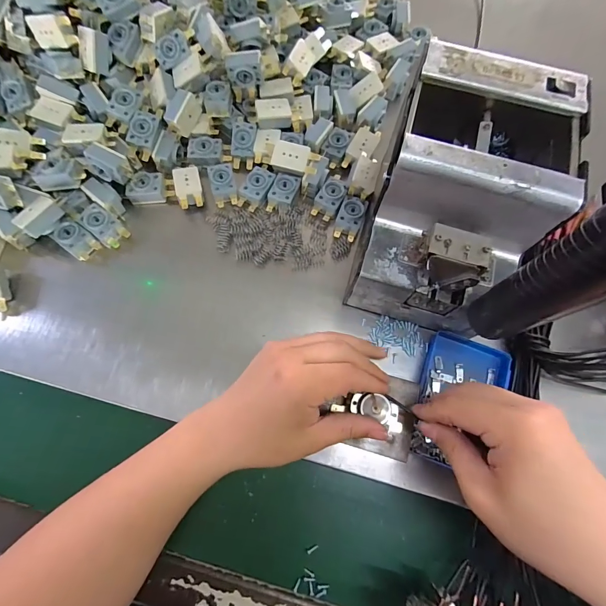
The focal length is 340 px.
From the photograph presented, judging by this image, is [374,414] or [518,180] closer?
[518,180]

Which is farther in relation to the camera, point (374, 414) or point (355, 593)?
point (355, 593)

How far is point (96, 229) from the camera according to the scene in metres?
0.342

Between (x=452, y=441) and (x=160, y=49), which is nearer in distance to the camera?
(x=452, y=441)

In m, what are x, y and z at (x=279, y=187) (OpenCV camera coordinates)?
(-0.025, -0.123, 0.365)

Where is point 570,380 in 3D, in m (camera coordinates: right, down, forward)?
(0.244, 0.070, 0.312)

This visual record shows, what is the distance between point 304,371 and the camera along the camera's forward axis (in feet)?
0.758

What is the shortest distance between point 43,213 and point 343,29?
416mm

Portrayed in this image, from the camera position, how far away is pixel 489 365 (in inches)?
12.65

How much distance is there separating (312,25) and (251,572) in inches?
23.50

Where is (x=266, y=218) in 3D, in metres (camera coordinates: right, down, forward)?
(-0.039, -0.090, 0.365)

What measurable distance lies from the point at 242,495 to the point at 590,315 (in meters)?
0.413

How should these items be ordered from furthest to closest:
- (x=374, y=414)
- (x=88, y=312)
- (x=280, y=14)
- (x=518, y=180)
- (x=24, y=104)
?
(x=280, y=14) → (x=24, y=104) → (x=88, y=312) → (x=374, y=414) → (x=518, y=180)

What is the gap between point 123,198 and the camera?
1.208 feet

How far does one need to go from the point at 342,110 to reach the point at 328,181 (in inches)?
3.72

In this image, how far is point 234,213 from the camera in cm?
36.5

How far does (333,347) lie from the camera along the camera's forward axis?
25.1 cm

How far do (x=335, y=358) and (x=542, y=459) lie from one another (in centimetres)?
12.9

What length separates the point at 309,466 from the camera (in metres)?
0.312

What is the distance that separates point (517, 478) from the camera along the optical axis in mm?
189

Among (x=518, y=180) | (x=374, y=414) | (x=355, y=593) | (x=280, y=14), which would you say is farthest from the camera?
(x=280, y=14)

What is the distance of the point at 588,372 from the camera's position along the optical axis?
30.2cm

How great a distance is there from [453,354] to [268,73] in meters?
0.363
